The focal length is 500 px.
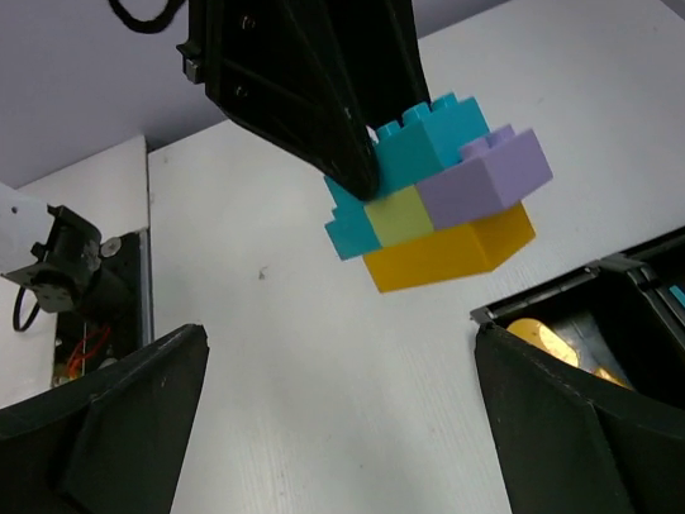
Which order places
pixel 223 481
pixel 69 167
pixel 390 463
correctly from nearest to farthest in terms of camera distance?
pixel 390 463
pixel 223 481
pixel 69 167

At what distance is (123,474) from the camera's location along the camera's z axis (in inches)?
3.75

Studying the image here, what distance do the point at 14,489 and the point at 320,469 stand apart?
0.401m

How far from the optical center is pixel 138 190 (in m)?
0.689

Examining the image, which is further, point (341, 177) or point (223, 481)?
point (223, 481)

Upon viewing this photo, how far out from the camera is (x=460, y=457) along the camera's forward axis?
16.00 inches

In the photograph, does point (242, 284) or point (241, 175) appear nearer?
point (242, 284)

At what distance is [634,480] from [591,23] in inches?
27.31

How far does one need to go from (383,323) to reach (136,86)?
49.5cm

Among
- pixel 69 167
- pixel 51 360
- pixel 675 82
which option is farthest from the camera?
pixel 69 167

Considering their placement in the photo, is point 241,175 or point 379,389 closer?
point 379,389

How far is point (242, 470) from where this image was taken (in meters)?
0.451

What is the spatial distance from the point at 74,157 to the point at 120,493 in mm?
791

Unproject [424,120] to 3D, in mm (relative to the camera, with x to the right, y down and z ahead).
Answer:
(27, -45, 165)

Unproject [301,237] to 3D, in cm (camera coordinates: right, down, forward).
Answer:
(-4.6, -2.2, 57.1)

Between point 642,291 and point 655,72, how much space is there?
1.082 ft

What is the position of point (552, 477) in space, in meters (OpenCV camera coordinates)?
(0.040, 0.043, 0.095)

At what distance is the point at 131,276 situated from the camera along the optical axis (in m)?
0.600

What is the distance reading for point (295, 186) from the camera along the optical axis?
61.5 centimetres

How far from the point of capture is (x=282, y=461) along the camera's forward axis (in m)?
0.445

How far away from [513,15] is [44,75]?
62.8 centimetres

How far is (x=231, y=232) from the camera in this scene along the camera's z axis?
0.607 meters

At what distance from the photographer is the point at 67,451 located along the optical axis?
0.076 m
